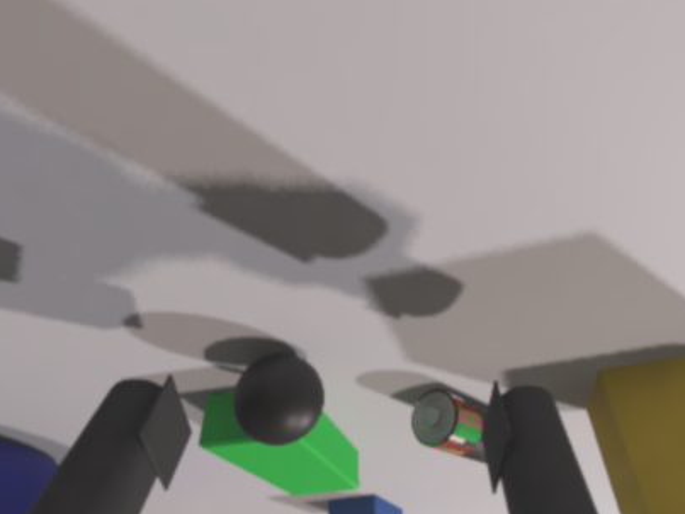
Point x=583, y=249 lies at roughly 10 cm from the camera.
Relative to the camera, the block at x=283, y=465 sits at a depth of 17 cm.
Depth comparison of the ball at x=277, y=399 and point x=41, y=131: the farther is the ball at x=277, y=399.
